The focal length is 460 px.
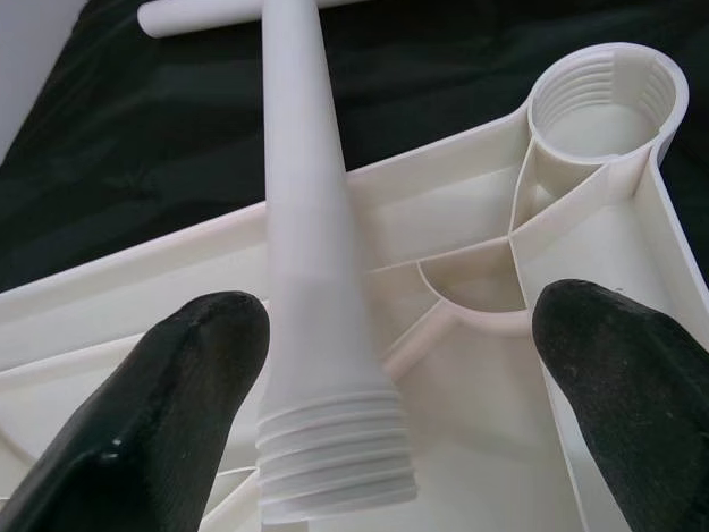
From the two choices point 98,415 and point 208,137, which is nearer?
point 98,415

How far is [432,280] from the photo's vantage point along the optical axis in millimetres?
183

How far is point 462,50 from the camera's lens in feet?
0.766

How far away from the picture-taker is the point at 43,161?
40.3cm

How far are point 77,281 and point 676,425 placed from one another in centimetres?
27.0

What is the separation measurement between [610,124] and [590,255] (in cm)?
4.9

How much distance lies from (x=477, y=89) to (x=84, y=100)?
1.178ft

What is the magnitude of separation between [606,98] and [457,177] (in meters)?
0.060

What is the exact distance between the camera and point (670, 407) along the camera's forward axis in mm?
61

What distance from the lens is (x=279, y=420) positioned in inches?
4.34

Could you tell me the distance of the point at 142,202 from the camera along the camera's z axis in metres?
0.313

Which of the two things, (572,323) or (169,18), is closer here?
(572,323)

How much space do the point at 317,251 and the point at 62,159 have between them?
0.352 metres

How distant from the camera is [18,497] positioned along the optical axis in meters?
0.053

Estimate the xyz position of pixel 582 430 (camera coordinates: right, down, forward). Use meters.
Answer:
(0.043, 0.031, 0.086)

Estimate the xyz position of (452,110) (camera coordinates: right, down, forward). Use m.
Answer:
(0.047, -0.075, 0.222)

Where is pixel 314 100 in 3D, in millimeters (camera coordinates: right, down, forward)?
(-15, -61, 171)

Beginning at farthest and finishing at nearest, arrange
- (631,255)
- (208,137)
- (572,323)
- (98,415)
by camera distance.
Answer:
1. (208,137)
2. (631,255)
3. (572,323)
4. (98,415)

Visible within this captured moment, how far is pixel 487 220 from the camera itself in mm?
179

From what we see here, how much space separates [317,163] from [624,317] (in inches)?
4.35

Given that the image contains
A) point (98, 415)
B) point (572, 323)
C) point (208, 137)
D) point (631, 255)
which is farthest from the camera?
point (208, 137)

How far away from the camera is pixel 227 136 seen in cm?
29.6

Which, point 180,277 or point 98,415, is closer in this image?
point 98,415
